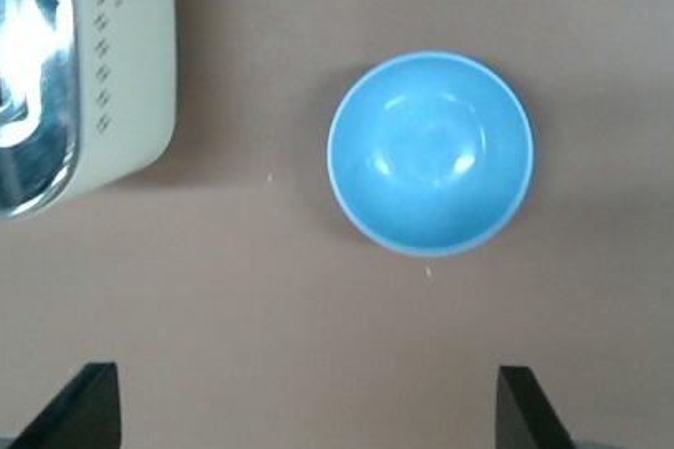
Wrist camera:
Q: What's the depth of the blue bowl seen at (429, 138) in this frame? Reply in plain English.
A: In this image, the depth of the blue bowl is roughly 45.9 centimetres.
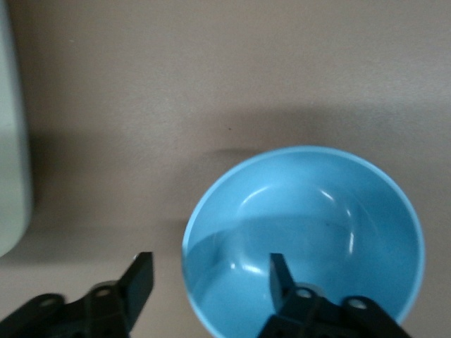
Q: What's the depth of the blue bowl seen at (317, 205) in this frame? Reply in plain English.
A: In this image, the depth of the blue bowl is roughly 19.1 centimetres.
